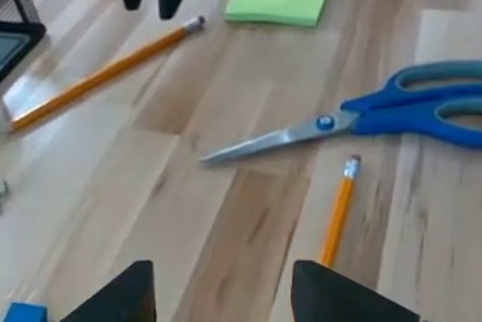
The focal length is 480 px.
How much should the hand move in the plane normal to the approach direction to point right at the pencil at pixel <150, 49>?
Left 4.1 centimetres, up 3.8 centimetres
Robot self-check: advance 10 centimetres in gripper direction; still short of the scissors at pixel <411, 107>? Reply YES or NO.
YES
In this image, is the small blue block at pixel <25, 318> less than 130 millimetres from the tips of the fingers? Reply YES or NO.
NO
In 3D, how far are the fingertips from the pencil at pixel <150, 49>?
30.8 centimetres
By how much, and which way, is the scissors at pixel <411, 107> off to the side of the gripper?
Right 12.2 centimetres
